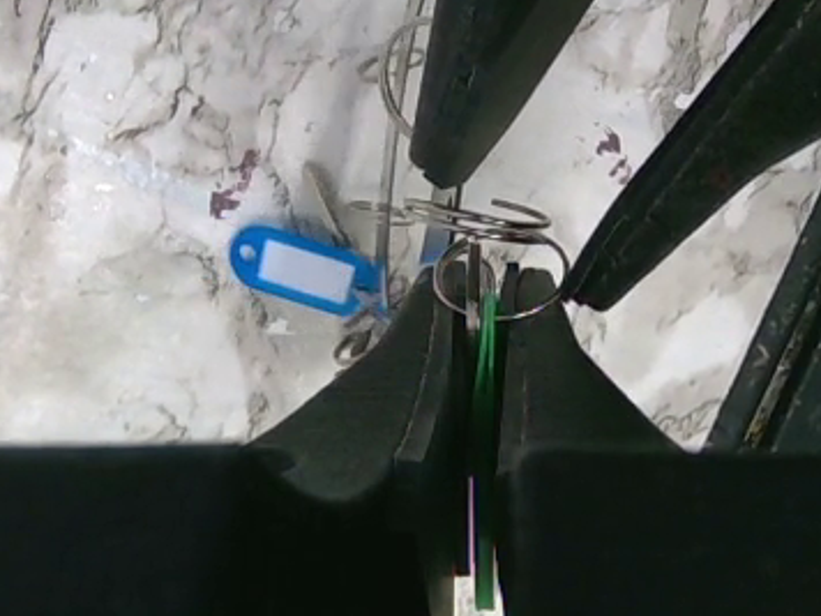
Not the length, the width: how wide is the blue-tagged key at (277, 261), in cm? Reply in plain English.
The blue-tagged key at (277, 261) is approximately 2.1 centimetres in width.

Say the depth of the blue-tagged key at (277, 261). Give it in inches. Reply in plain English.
The z-distance from the camera to the blue-tagged key at (277, 261) is 11.5 inches.

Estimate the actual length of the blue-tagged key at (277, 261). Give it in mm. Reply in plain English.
The actual length of the blue-tagged key at (277, 261) is close to 49 millimetres.

